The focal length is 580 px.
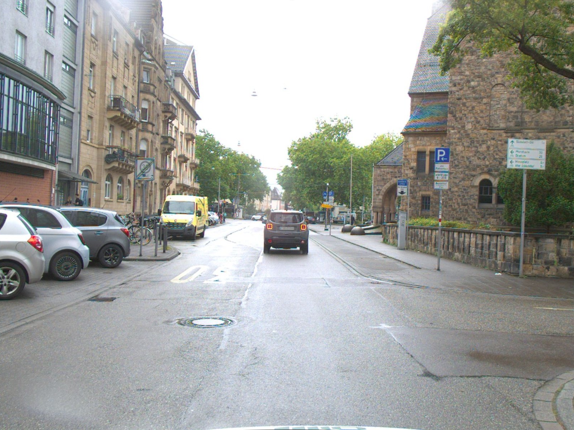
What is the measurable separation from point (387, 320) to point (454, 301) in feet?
9.10

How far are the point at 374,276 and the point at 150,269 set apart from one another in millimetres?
6053

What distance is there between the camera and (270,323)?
8.13 meters

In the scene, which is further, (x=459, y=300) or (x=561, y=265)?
(x=561, y=265)

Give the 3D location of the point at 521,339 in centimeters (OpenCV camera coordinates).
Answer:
(304, 154, 750)

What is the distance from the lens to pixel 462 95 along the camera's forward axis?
34.6 m

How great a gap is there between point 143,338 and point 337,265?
11.5 metres

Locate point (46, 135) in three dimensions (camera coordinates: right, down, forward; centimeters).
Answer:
(-1315, -415, 3168)

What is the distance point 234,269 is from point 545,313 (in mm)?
8729

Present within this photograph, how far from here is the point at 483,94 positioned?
34187 mm

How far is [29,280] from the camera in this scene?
32.3ft

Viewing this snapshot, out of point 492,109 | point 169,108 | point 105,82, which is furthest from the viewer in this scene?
point 169,108

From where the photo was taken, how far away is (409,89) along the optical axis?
4512 centimetres

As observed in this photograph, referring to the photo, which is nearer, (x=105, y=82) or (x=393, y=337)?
(x=393, y=337)

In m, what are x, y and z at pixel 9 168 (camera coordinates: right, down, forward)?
(-14.02, -2.23, 29.34)

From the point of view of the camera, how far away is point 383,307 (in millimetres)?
9483

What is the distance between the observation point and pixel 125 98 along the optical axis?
49.2 meters

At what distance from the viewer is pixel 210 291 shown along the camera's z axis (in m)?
11.9

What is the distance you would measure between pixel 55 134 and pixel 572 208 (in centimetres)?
2857

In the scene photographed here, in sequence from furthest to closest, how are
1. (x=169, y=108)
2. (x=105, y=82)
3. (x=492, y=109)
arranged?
(x=169, y=108)
(x=105, y=82)
(x=492, y=109)

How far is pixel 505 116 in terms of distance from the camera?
3340 centimetres

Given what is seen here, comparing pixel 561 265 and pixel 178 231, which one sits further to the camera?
pixel 178 231

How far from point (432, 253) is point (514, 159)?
8.96 meters
